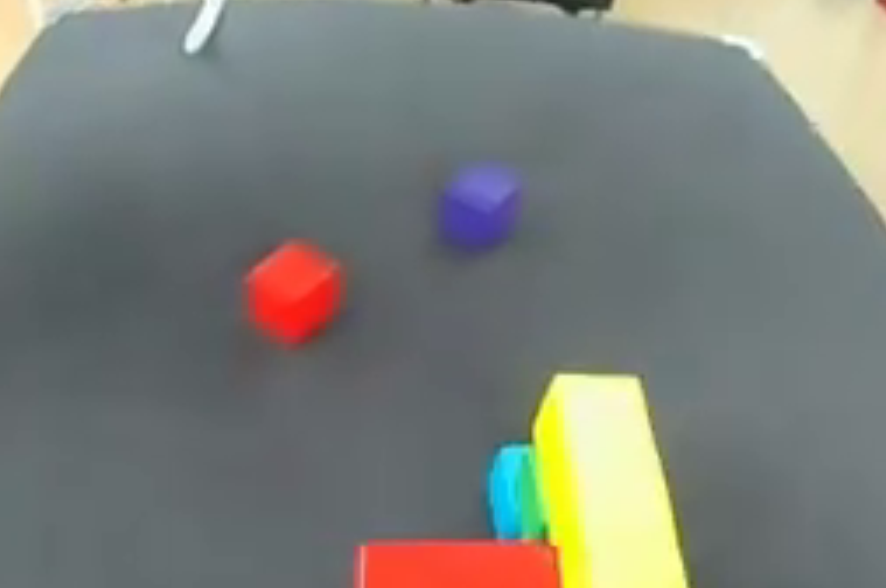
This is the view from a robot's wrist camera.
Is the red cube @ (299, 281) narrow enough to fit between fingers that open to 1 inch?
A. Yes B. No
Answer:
B
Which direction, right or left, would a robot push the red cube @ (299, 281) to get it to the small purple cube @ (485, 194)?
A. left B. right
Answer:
B
